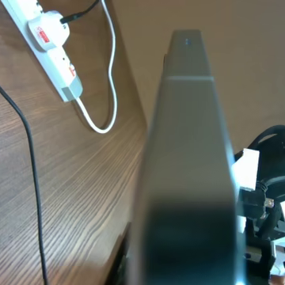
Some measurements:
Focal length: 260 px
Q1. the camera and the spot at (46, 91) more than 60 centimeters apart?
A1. No

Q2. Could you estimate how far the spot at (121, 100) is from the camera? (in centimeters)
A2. 79.5 centimeters

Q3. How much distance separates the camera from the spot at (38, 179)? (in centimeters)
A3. 41.7 centimeters

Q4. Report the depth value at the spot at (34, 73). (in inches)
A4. 17.8 inches

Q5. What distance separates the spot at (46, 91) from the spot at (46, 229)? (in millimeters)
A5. 227 millimeters

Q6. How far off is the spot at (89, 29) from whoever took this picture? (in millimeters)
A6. 676 millimeters

